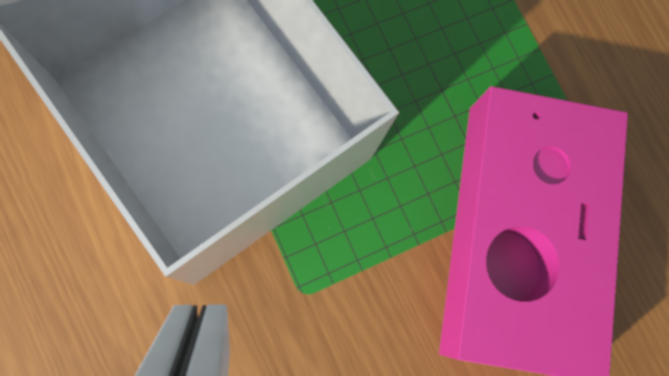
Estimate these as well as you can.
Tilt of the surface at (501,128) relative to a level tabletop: 0 deg
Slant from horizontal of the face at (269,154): 0 deg
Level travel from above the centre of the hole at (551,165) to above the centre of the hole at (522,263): 3 inches
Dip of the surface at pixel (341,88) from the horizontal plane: 90 deg
